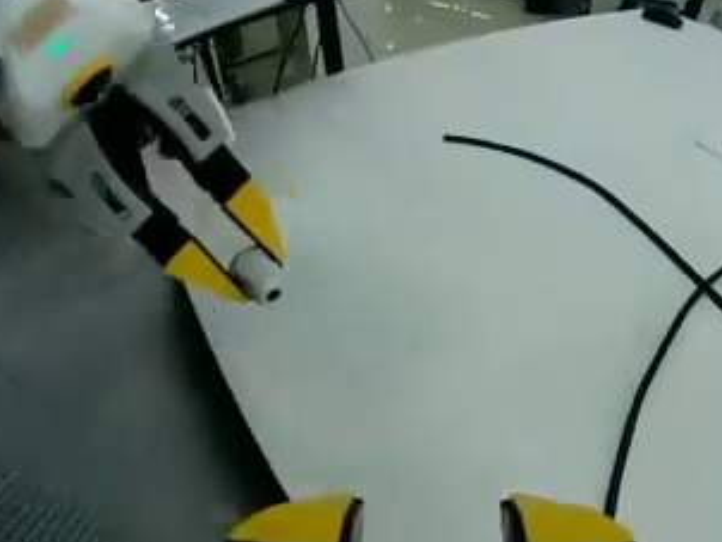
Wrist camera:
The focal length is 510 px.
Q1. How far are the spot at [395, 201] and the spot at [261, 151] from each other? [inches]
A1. About 8.1 inches apart.

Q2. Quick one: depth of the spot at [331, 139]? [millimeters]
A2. That's 586 millimeters.

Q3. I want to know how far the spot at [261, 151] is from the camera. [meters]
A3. Its depth is about 0.590 meters.

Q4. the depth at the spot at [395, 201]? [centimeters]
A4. Looks like 47.9 centimeters.

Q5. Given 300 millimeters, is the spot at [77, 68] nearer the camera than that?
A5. yes

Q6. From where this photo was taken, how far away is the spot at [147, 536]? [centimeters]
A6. Approximately 26.8 centimeters.

